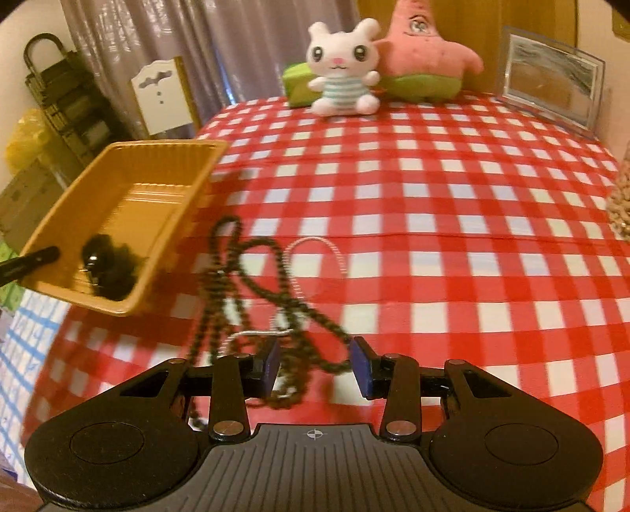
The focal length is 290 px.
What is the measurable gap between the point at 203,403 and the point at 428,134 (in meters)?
0.435

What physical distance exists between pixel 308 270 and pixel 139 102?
155.8 cm

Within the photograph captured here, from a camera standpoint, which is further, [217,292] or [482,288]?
[217,292]

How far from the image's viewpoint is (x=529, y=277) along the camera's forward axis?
0.206 m

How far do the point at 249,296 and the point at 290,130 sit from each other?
1.079ft

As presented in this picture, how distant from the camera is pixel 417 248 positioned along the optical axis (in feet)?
0.822

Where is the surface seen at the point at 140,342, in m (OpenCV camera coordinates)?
(-0.165, 0.068, 0.238)

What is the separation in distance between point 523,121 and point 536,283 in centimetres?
38.0

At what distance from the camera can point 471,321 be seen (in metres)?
0.196

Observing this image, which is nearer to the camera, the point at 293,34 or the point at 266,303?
the point at 266,303

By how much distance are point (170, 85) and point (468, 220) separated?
1.451 meters

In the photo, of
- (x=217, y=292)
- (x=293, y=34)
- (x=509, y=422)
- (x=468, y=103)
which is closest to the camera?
(x=509, y=422)

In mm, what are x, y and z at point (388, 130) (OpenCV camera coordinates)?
(110, -213, 401)

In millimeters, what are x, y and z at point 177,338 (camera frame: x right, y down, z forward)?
(-122, 59, 237)

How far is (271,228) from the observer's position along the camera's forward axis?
0.305m

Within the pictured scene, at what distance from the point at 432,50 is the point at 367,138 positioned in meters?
0.215

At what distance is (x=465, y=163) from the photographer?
1.052 ft

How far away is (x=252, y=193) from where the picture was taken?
353 millimetres

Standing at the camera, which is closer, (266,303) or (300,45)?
(266,303)

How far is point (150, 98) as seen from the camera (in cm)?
113.6

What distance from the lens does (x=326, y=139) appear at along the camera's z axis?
41.4 centimetres

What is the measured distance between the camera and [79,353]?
0.238 meters

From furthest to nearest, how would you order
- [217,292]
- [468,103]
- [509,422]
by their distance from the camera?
1. [468,103]
2. [217,292]
3. [509,422]
